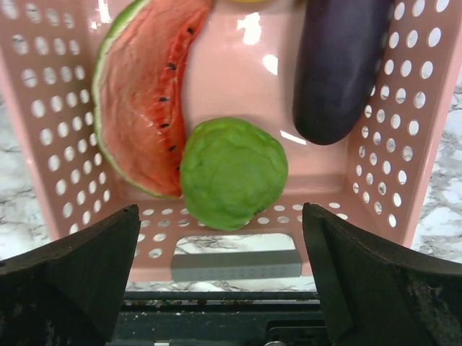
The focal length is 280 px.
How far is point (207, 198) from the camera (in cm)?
16.6
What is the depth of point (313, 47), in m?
0.168
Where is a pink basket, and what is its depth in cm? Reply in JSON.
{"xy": [369, 176], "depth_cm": 20.2}
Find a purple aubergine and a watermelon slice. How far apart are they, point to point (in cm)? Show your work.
Purple aubergine: pixel (343, 35), depth ≈ 15.8 cm
Watermelon slice: pixel (143, 52), depth ≈ 17.1 cm
Difference across the image ≈ 11.7 cm
Depth difference = 17.1 - 15.8 = 1.3 cm
Total distance = √(difference across the image² + depth difference²) = √(11.7² + 1.3²) = 11.8 cm
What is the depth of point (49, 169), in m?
0.151
